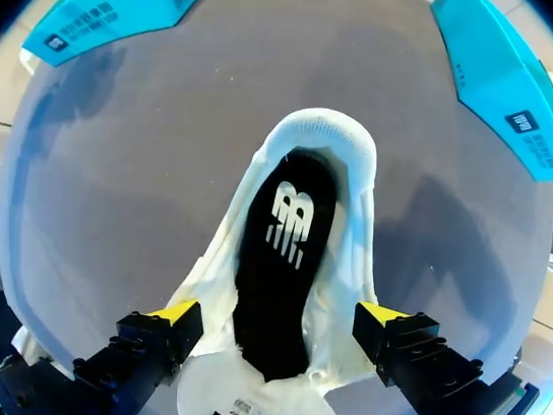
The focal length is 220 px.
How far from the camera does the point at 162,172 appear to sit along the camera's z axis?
18.8cm

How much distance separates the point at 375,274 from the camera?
0.19m

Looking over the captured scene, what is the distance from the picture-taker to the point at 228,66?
190mm

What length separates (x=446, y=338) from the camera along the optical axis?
0.638 ft

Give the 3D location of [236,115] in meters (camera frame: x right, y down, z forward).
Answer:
(-0.038, -0.089, 0.190)

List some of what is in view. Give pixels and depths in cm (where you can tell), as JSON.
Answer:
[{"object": "shoe", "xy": [325, 139]}, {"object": "black insole", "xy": [281, 261], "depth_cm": 15.2}]

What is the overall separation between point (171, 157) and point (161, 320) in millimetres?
162

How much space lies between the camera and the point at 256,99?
190mm

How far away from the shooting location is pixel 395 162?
19.3 cm

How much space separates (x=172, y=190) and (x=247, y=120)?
0.10m

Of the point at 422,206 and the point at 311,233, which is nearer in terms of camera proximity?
the point at 311,233

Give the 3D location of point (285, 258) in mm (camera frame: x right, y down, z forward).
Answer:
(6, 37, 152)

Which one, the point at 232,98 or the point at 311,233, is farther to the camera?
the point at 232,98

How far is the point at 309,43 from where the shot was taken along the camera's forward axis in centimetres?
19.3

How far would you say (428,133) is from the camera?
19.5cm

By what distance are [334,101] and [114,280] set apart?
31.0cm

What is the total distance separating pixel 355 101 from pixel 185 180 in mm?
187
